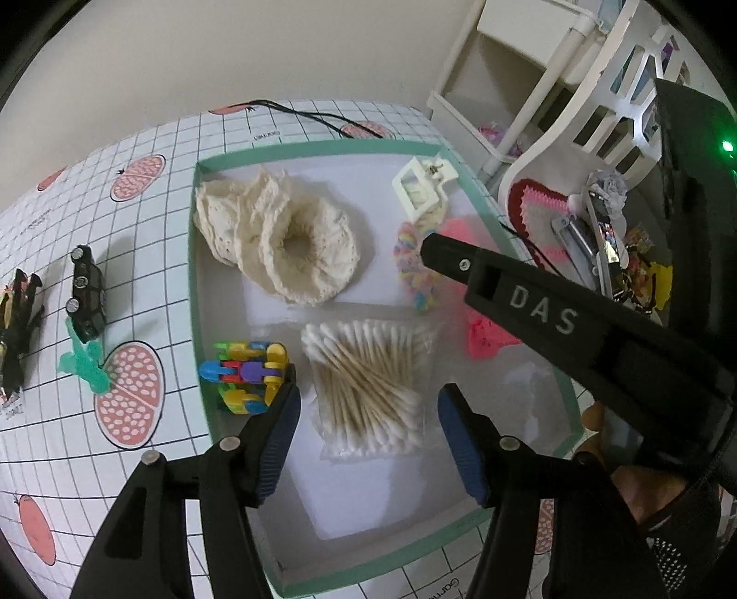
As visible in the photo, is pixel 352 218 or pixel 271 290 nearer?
pixel 271 290

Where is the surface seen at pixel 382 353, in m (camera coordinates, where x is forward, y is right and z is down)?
(0.150, 0.008, 0.020)

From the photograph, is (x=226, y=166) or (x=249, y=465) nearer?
(x=249, y=465)

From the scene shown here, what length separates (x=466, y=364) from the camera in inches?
7.30

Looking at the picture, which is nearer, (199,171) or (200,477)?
(200,477)

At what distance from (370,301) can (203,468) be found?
143mm

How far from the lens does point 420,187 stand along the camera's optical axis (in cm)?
20.7

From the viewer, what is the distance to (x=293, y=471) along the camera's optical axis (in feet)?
0.45

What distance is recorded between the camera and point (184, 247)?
0.569 ft

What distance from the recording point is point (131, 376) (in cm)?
13.0

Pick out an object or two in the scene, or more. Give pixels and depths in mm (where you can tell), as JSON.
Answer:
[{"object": "dark toy", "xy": [19, 318]}, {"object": "tablecloth", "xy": [138, 231], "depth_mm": 168}, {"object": "colourful block toy", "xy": [244, 376], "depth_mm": 116}, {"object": "green bow", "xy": [83, 364]}, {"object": "black toy car", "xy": [86, 290]}]

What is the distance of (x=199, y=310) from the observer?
144 millimetres

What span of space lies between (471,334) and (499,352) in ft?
0.10

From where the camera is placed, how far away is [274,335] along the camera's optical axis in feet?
0.53

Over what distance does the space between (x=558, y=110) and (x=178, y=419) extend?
82.6 cm

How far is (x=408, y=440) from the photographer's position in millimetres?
128

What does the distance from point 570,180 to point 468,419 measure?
0.41 meters

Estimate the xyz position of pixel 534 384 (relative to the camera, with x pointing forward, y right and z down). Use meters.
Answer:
(0.191, 0.131, 0.053)
